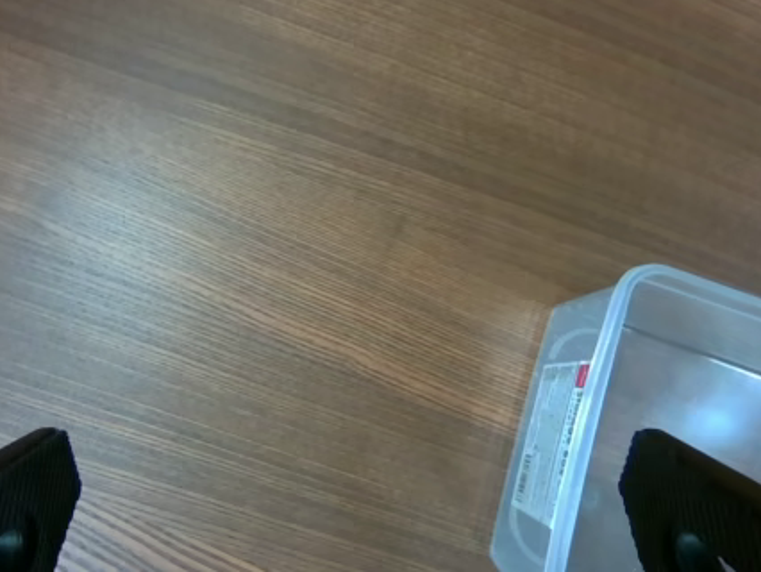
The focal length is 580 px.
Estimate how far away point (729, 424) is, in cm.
37.4
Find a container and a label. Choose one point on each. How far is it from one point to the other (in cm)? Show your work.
Container: pixel (677, 356), depth ≈ 37.7 cm
Label: pixel (561, 376), depth ≈ 31.9 cm
Offset in the image plane ≈ 9.7 cm
Depth offset = 37.7 − 31.9 = 5.8 cm
Total distance = √(offset in the image plane² + depth offset²) = √(9.7² + 5.8²) = 11.3 cm
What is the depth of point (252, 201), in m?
0.363
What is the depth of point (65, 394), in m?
0.329
